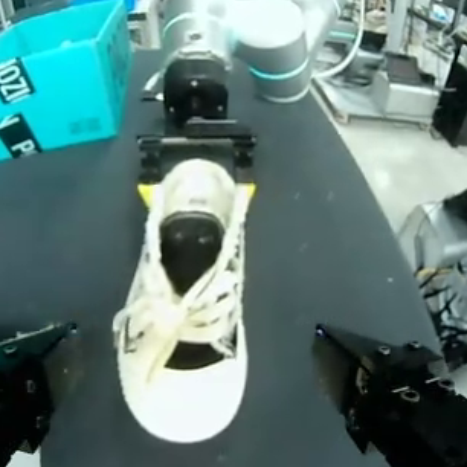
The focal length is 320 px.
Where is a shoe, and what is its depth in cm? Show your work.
Position in the image: (180, 345)
Edges: (127, 300), (242, 302)
Apparent size = √((242 - 127)² + (302 - 300)²) = 115 px
Physical size ≈ 7.6 cm
Distance = focal length · physical size / apparent size = 320 · 7.6 / 115 = 21.1 cm
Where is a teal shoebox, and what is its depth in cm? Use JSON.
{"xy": [45, 86], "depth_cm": 38.2}
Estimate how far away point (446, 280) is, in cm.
78.3
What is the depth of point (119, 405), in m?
0.23
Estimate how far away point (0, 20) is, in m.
2.77
